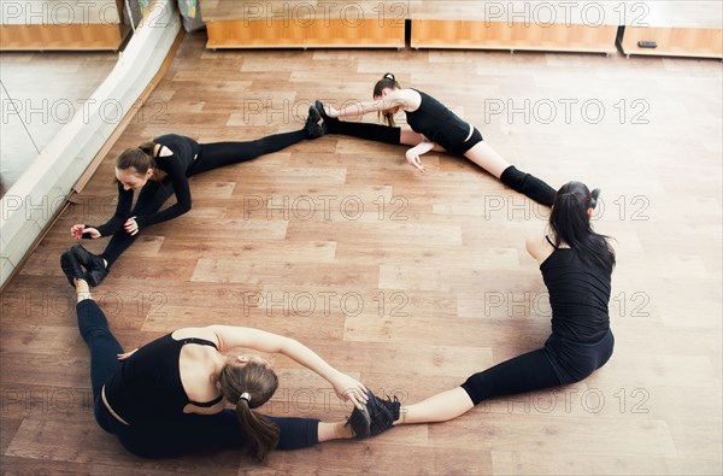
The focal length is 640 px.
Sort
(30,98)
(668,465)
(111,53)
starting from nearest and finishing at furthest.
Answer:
(668,465)
(30,98)
(111,53)

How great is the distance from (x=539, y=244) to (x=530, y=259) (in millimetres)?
441

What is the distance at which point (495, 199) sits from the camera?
3.15 m

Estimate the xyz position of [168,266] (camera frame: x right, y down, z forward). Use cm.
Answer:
(-87, 13, 288)

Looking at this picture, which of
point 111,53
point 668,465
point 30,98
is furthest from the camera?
point 111,53

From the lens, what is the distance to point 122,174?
267 centimetres

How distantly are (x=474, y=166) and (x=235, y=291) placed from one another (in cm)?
139

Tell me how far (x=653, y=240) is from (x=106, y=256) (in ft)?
8.04

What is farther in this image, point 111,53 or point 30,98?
point 111,53

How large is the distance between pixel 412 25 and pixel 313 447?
112 inches

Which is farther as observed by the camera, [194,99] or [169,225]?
[194,99]

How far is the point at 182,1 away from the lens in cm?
423

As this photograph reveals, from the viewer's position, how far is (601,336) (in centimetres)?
232

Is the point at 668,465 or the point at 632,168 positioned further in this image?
the point at 632,168

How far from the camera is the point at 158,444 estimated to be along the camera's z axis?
215 centimetres

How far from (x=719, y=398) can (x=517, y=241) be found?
40.0 inches

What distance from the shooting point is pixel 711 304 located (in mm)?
2637

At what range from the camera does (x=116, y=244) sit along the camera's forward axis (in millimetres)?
2875

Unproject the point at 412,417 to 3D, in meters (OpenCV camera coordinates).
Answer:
(0.18, 0.64, 2.28)

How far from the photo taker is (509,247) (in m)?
2.91

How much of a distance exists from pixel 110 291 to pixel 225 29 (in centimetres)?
213

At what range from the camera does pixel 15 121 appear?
116 inches

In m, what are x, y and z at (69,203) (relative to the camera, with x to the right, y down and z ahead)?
(-1.46, -0.17, 3.21)
